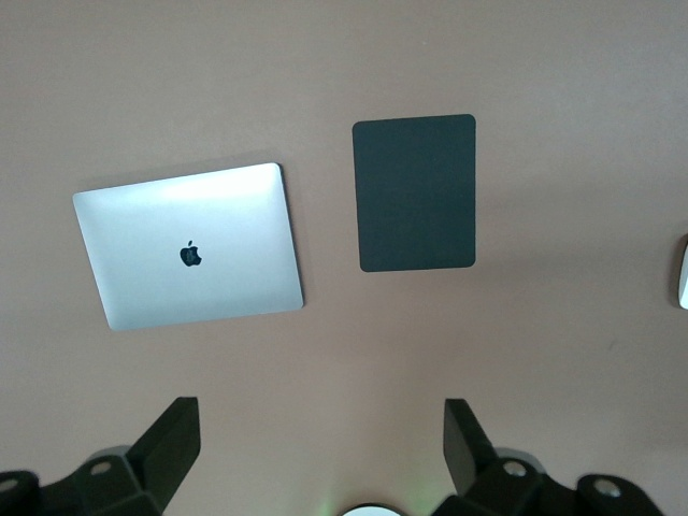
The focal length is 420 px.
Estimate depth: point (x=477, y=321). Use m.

Roughly 0.617 m from the viewpoint.

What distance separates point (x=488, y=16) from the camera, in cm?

Approximately 52.2 cm.

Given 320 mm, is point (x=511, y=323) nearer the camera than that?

No

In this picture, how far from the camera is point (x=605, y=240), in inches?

Roughly 22.9 in from the viewpoint.

